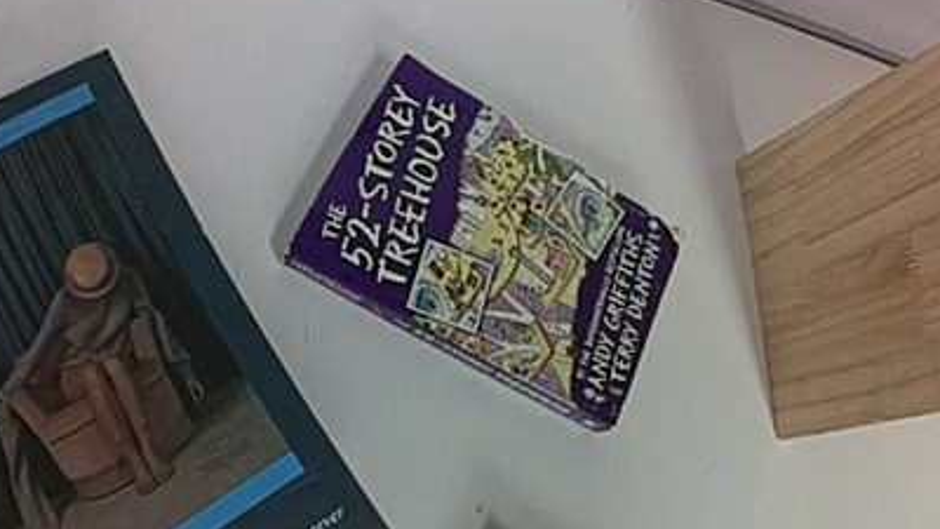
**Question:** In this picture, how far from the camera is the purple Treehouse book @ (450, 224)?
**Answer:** I'd estimate 41.3 centimetres.

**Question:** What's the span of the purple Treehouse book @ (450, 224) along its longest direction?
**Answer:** I'd put the purple Treehouse book @ (450, 224) at 19.5 centimetres.

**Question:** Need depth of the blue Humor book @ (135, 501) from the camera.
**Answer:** Maybe 29.7 centimetres.

